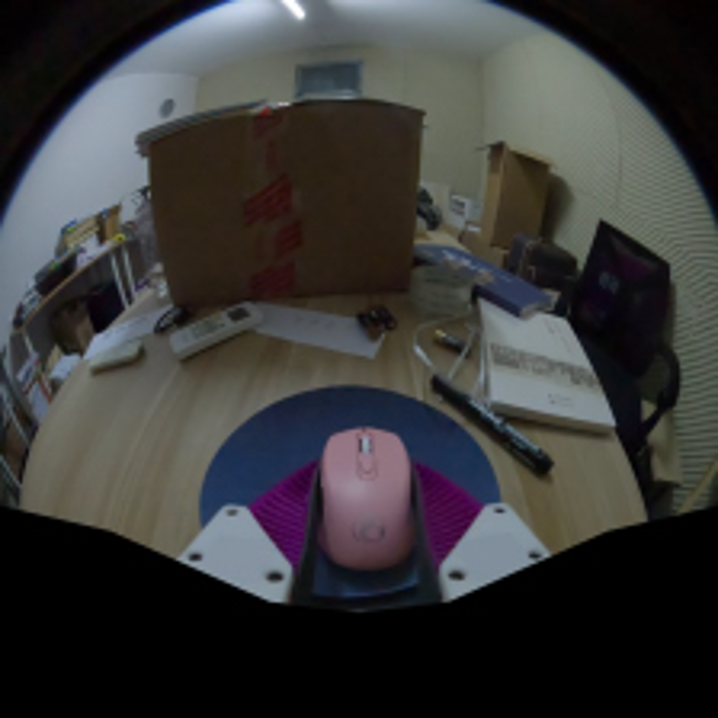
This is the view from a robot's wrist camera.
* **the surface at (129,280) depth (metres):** 1.698
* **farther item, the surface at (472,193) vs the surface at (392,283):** surface at (472,193)
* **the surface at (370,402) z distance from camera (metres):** 0.256
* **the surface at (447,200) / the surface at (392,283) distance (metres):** 2.932
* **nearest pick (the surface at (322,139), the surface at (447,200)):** surface at (322,139)
